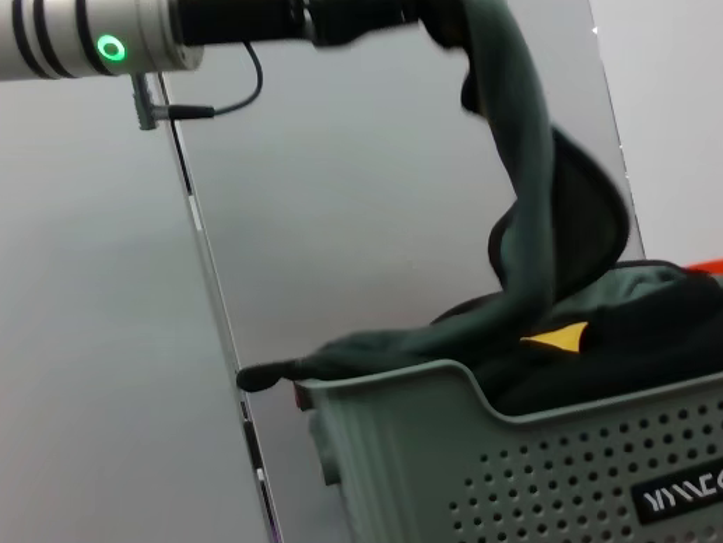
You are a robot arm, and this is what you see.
[request] Depth ordering question: the spot at pixel (213,461) in front of the box at pixel (539,521) relative to the camera? Yes or no?
[reply] no
[request] How far would I have to move to get from the spot at pixel (518,2) to the spot at pixel (84,406) in a straight line in cm?
[reply] 51.3 cm
[request] Which is closer to the camera if you compare the spot at pixel (278,136) and the spot at pixel (526,407)?
[reply] the spot at pixel (526,407)
[request] Estimate the real-world distance between the spot at pixel (278,136) and the spot at pixel (319,184). [cm]
[reply] 5.3 cm
[request] If I drew a straight line from the box at pixel (539,521) to the spot at pixel (382,438), how long would it be in cm?
[reply] 8.8 cm
